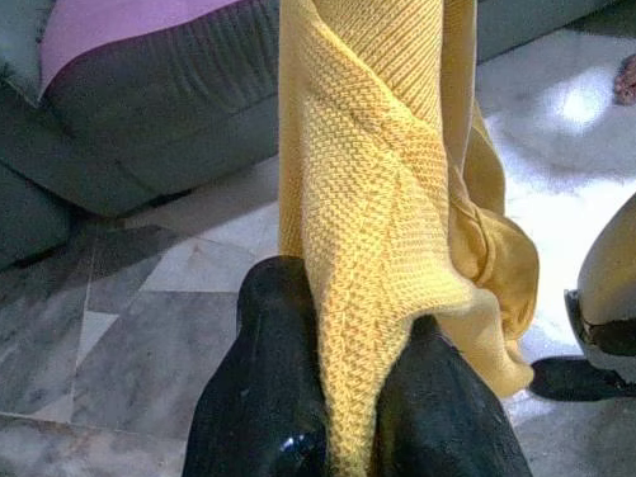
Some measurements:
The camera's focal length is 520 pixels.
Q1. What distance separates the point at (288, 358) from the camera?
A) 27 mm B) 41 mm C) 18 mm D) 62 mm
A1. D

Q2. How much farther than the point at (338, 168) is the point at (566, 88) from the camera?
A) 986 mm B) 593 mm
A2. A

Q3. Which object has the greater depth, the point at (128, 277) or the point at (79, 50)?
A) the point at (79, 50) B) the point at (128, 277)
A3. B

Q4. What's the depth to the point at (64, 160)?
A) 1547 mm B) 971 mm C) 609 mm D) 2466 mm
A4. B

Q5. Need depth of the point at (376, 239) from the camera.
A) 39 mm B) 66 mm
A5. B

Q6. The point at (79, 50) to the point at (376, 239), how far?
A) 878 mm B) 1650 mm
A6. A

